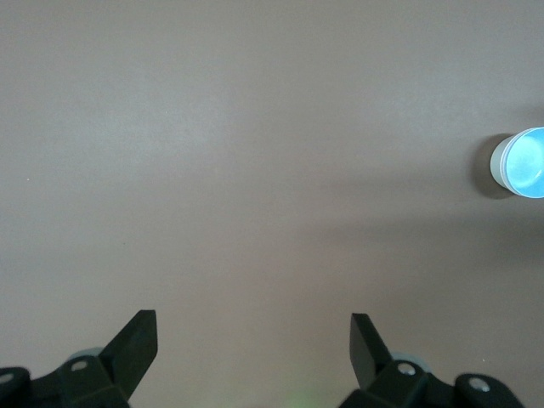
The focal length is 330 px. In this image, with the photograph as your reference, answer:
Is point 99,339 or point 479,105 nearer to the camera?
point 479,105

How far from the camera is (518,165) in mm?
571

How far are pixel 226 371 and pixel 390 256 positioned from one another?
399 mm

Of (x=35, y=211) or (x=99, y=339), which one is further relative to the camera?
(x=99, y=339)

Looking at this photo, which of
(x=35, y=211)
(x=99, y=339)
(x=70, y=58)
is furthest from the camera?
(x=99, y=339)

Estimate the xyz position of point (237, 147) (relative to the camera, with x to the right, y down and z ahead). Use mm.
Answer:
(-67, -109, 597)

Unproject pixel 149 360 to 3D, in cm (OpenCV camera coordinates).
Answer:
(-5.4, 6.6, 14.2)

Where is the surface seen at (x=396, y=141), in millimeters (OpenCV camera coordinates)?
(222, -121, 598)

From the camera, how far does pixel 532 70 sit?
1.914ft

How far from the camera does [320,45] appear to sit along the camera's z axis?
572 mm

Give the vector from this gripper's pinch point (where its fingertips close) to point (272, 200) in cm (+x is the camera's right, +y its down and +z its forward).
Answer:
(0.6, -7.6, 44.7)

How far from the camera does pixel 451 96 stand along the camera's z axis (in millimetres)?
588

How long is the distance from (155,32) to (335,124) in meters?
0.351

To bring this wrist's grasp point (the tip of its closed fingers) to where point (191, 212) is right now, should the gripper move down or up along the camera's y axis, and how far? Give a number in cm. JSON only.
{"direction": "up", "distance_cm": 5.2}

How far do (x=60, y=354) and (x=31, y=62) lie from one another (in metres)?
0.552

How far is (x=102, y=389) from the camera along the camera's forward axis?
3.64 inches

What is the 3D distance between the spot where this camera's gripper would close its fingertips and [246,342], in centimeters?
53.3

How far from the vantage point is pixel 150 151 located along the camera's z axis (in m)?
0.595

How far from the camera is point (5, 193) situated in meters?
0.603

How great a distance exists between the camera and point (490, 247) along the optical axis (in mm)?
629

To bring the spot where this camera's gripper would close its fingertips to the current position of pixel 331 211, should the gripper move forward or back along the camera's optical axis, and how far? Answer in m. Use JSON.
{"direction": "forward", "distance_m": 0.451}

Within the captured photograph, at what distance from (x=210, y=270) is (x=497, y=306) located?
1.867 feet

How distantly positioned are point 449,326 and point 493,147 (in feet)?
1.168

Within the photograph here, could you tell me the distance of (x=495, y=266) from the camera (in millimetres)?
634

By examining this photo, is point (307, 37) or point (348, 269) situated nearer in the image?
point (307, 37)

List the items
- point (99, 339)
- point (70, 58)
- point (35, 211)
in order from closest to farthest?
point (70, 58) → point (35, 211) → point (99, 339)

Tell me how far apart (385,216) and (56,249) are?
2.051 ft
